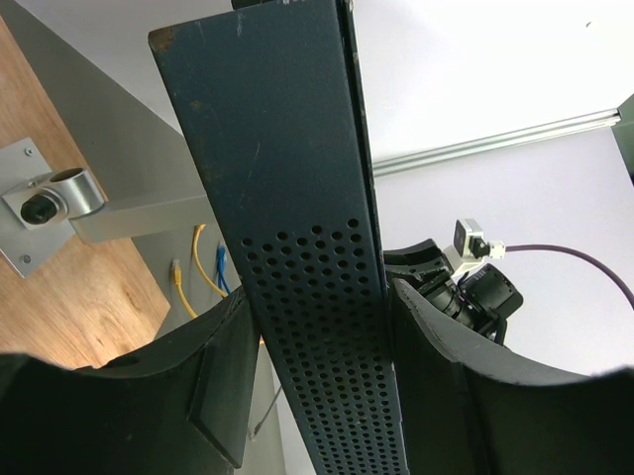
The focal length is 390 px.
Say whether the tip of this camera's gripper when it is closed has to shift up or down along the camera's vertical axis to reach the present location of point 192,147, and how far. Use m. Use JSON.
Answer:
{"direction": "up", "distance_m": 0.042}

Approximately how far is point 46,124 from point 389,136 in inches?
26.31

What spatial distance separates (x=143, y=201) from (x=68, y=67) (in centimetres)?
24.8

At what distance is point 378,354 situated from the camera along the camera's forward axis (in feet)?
0.441

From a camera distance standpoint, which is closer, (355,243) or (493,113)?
(355,243)

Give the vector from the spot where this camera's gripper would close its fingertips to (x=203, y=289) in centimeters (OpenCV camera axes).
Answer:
(-20.7, 7.0, 52.5)

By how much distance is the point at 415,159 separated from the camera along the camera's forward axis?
0.991 m

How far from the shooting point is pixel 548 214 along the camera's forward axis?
95.4cm

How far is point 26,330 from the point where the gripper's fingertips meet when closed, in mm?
317

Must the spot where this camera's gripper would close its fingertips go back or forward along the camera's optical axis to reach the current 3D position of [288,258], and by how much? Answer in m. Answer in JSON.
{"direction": "back", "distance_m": 0.036}

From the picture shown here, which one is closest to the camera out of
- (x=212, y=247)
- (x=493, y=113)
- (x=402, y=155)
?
(x=212, y=247)

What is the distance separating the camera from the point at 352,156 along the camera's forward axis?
98 millimetres

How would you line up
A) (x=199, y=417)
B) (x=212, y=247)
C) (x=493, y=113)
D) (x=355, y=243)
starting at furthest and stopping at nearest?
(x=493, y=113) → (x=212, y=247) → (x=355, y=243) → (x=199, y=417)

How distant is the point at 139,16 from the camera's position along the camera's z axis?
45.1cm

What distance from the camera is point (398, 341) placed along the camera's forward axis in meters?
0.124

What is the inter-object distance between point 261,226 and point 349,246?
0.084 ft

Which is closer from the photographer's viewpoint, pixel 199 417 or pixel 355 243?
pixel 199 417

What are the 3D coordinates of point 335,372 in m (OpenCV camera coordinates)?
(0.005, 0.049, 0.140)

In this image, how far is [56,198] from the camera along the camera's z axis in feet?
1.061

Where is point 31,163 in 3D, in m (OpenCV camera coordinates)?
(-0.275, -0.070, 0.361)

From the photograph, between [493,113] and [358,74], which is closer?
[358,74]

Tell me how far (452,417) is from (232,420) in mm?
59

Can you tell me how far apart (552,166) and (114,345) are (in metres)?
1.019

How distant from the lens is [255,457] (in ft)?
2.453

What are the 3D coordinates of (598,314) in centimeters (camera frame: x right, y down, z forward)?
(65.8, 18.1, 90.9)

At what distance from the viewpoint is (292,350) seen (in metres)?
0.134

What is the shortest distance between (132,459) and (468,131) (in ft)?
3.223
